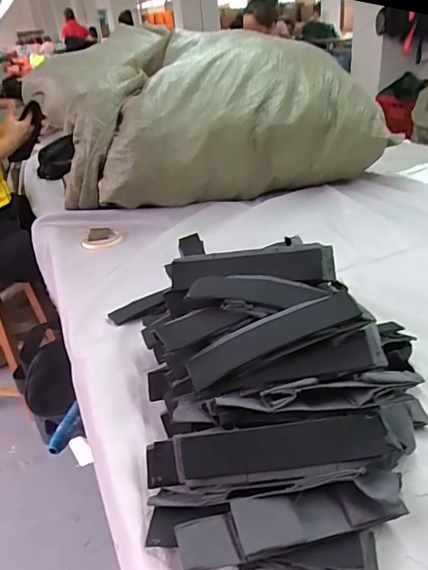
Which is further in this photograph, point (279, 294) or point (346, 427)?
point (279, 294)

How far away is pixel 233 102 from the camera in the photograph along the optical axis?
3.587ft

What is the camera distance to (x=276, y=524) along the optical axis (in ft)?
1.30

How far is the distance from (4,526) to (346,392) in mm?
1215

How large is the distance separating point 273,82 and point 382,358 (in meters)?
0.90

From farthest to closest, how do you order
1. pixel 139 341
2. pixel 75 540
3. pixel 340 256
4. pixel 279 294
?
1. pixel 75 540
2. pixel 340 256
3. pixel 139 341
4. pixel 279 294

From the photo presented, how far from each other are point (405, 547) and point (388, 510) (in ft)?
0.13

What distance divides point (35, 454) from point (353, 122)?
1367 mm

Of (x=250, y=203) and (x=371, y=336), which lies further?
(x=250, y=203)

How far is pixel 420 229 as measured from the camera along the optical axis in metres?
0.98

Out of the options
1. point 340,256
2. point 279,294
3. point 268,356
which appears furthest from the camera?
point 340,256

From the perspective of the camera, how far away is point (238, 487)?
406mm

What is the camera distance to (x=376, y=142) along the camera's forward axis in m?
1.19

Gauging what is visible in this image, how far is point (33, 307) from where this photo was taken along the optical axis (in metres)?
1.71

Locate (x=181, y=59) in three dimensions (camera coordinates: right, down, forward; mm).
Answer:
(-90, -634, 1279)

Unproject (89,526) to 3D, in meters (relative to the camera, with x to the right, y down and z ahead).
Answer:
(-0.329, 0.638, 1.201)

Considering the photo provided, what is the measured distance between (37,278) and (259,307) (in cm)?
103.9

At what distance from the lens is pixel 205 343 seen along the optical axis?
0.49m

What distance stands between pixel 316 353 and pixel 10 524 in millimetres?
1186

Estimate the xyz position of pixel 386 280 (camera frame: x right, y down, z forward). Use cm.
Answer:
(30.5, -0.9, 80.6)

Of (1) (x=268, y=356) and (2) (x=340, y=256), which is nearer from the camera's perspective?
(1) (x=268, y=356)

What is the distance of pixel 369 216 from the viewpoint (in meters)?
1.05

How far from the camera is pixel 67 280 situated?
0.91 metres
